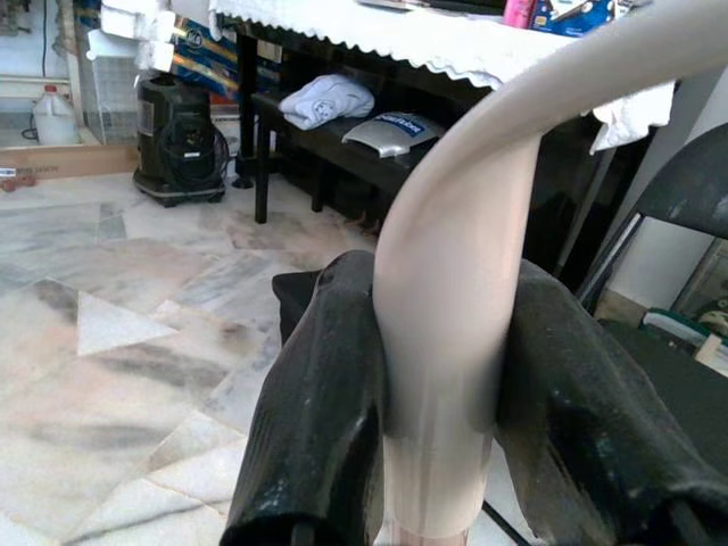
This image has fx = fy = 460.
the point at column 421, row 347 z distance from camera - 7cm
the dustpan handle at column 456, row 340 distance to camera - 7cm
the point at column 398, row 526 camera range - 10cm
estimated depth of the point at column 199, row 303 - 115cm
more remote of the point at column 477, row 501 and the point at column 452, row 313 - The point at column 477, row 501
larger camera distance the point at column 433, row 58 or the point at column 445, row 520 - The point at column 433, row 58
